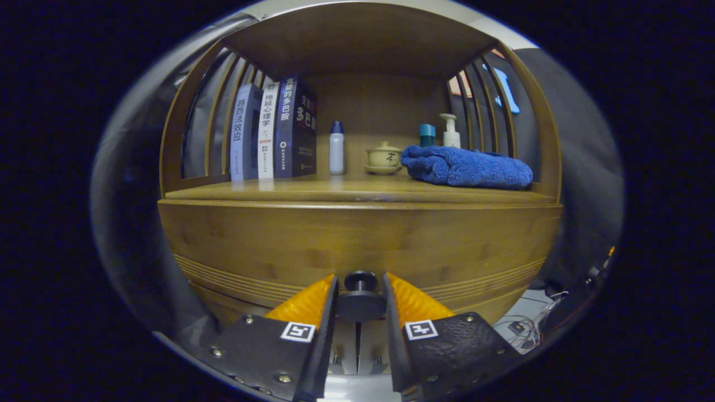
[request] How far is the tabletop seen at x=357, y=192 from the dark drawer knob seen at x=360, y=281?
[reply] 7.8 centimetres
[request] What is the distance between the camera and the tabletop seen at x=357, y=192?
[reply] 13.6 centimetres
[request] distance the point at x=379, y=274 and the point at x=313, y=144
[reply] 40.7 centimetres
